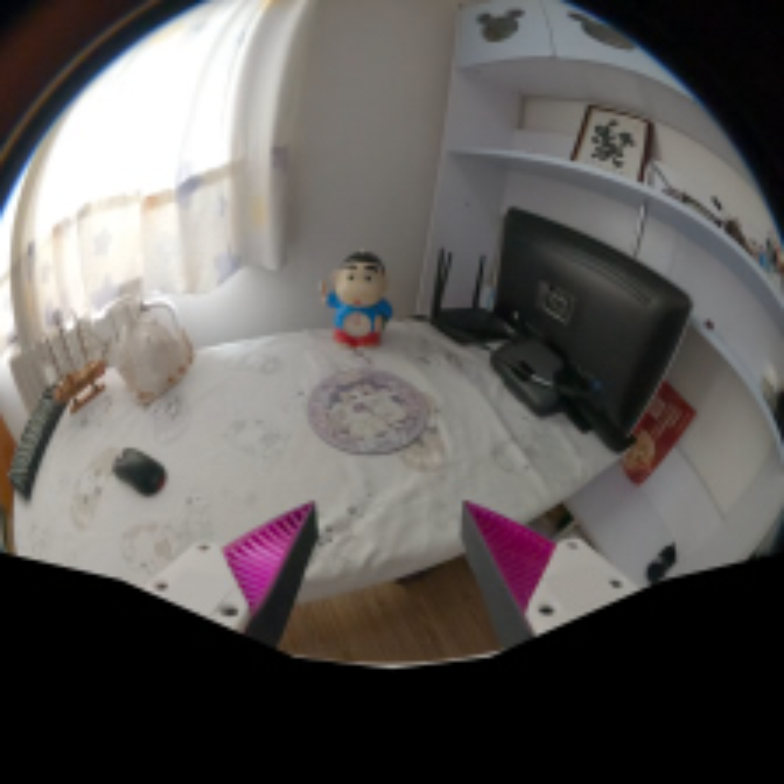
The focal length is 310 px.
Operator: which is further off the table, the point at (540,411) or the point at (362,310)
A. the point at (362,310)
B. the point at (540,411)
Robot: A
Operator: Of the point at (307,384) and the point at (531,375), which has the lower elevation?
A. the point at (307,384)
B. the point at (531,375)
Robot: A
